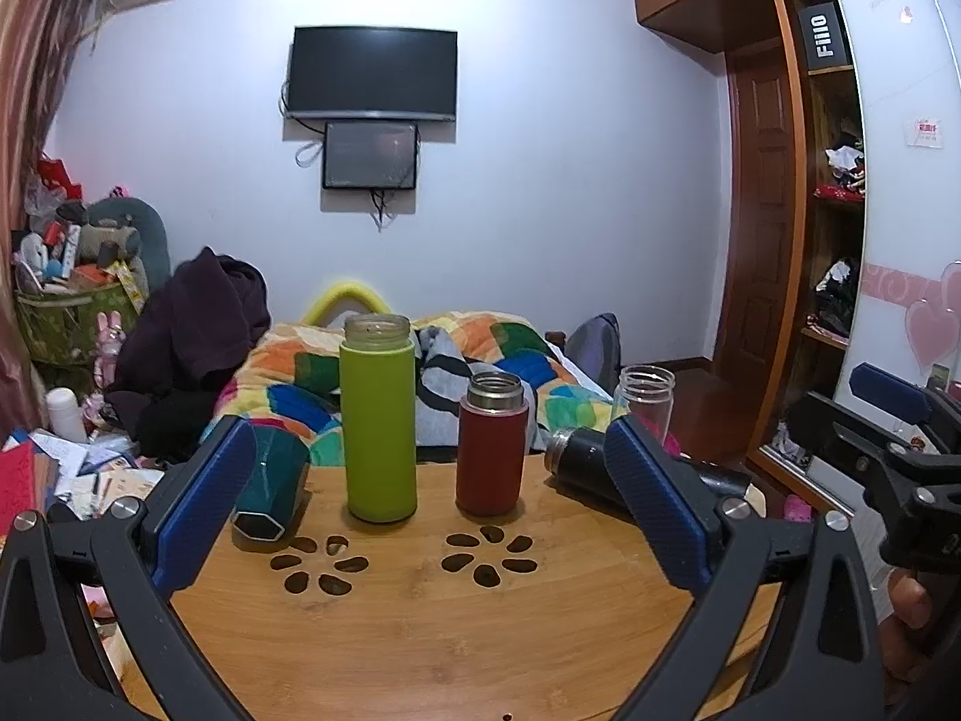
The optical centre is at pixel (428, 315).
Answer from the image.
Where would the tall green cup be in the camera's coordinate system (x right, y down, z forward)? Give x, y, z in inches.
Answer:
(-1.7, 1.5, 12.5)
